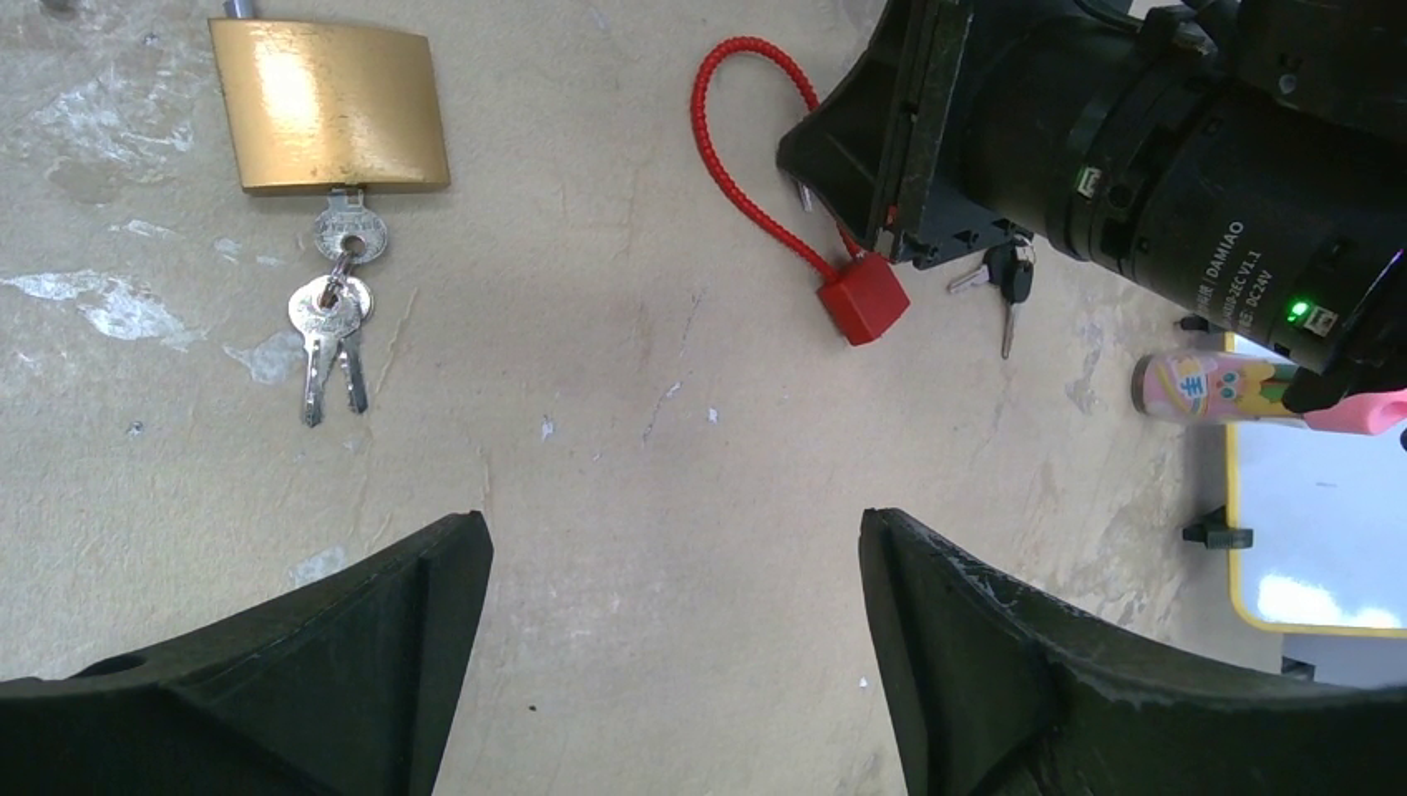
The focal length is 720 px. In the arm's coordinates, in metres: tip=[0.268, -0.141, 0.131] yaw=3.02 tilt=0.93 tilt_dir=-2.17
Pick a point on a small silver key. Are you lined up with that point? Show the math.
Small silver key: pixel (349, 228)
Going straight down, the gripper lands at: (505, 463)
Offset right in the image ~ -0.050 m
Offset up in the image ~ 0.074 m
Image right, in the arm's axes = (cos(yaw), sin(yaw)) = (cos(3.02), sin(3.02)) = (-0.993, 0.121)
Image up, in the arm's axes = (-sin(yaw), cos(yaw)) = (-0.121, -0.993)
Move = offset right * image right + offset up * image up = -0.050 * (-0.993, 0.121) + 0.074 * (-0.121, -0.993) = (0.041, -0.080) m
Target = tip + move = (0.268, -0.141) + (0.041, -0.080) = (0.309, -0.221) m
Length of the move = sqrt(0.041**2 + (-0.080)**2) = 0.090 m
Lined up (within 0.02 m)? 0.090 >= 0.02, so no
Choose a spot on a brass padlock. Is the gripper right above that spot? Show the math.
Brass padlock: pixel (329, 83)
Going straight down, the gripper lands at: (505, 463)
Offset right in the image ~ -0.056 m
Offset up in the image ~ 0.114 m
Image right, in the arm's axes = (cos(yaw), sin(yaw)) = (cos(3.02), sin(3.02)) = (-0.993, 0.121)
Image up, in the arm's axes = (-sin(yaw), cos(yaw)) = (-0.121, -0.993)
Move = offset right * image right + offset up * image up = -0.056 * (-0.993, 0.121) + 0.114 * (-0.121, -0.993) = (0.042, -0.120) m
Target = tip + move = (0.268, -0.141) + (0.042, -0.120) = (0.310, -0.261) m
Length of the move = sqrt(0.042**2 + (-0.120)**2) = 0.127 m
Lined up (within 0.02 m)? 0.127 >= 0.02, so no
